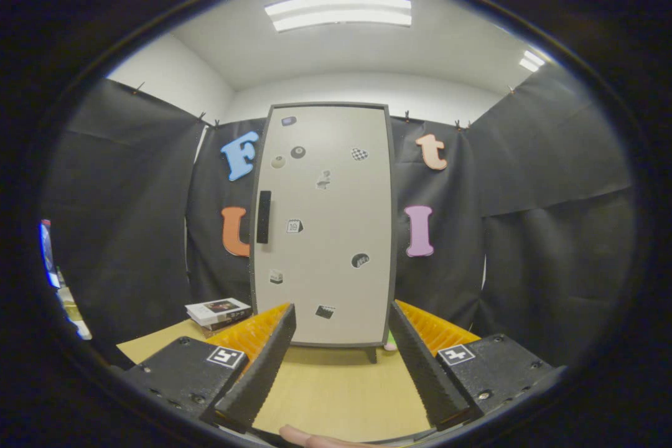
[INFO] estimated width of the shoe cabinet seen at (323, 224): 13.6 inches
